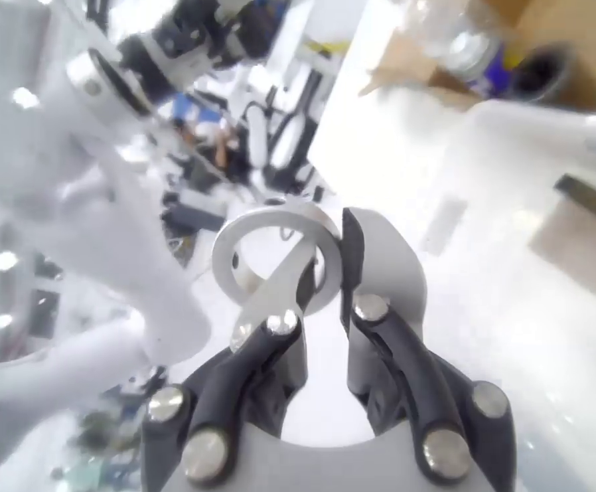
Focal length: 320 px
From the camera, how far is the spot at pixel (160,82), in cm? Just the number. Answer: 26.5
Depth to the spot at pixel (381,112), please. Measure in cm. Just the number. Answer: 57.8
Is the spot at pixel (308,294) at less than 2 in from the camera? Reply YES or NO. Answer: NO
